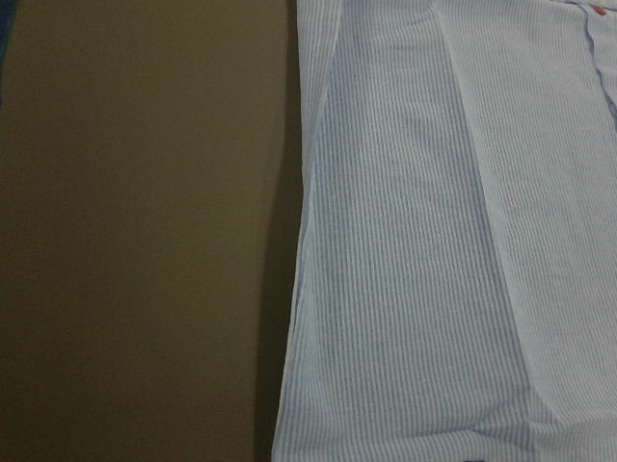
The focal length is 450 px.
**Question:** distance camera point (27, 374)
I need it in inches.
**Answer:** 7.0 inches.

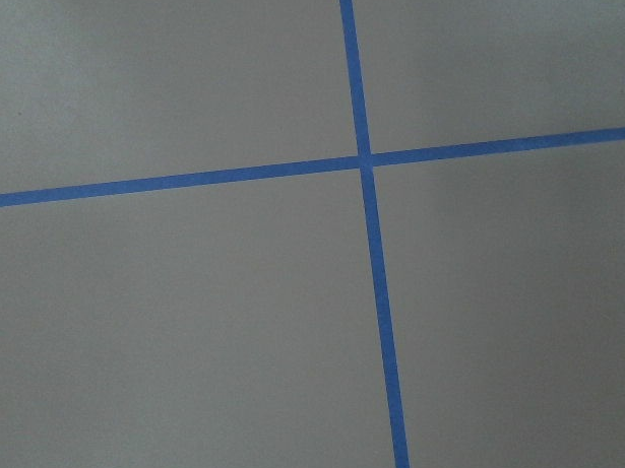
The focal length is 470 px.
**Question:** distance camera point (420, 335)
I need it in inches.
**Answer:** 13.8 inches.

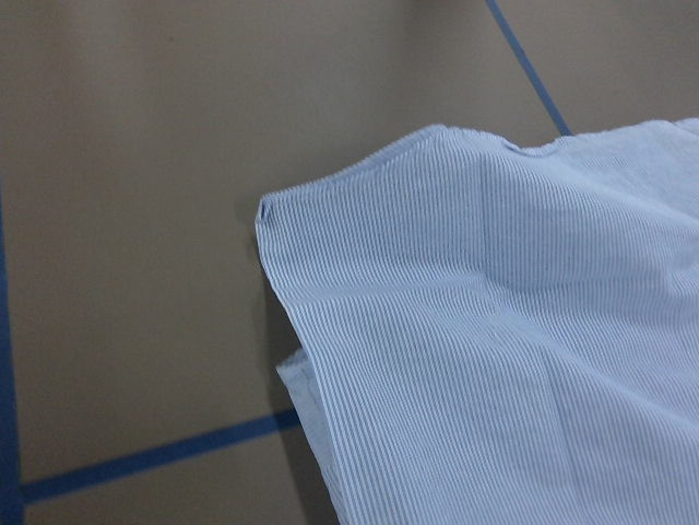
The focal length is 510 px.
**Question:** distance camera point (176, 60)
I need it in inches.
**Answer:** 13.9 inches.

